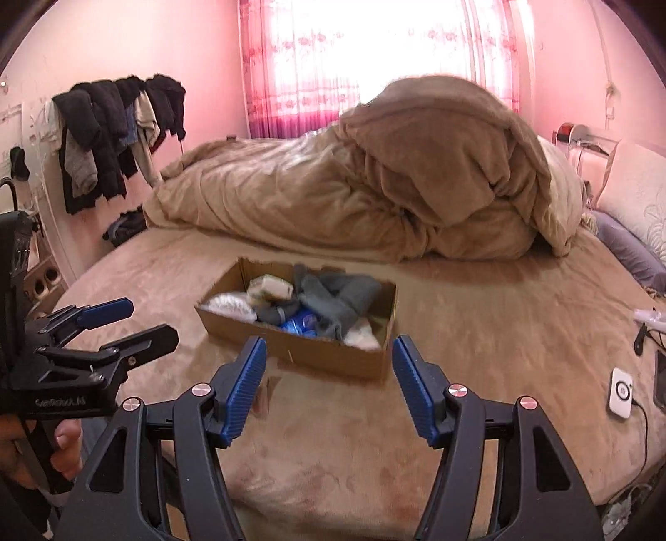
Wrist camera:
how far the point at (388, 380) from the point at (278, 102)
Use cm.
311.9 centimeters
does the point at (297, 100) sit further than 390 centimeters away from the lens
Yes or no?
no
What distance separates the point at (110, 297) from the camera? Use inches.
17.1 inches
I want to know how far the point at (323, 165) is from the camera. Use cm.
48.9 centimeters
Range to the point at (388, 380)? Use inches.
11.3 inches
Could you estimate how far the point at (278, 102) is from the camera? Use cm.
248.4 centimeters
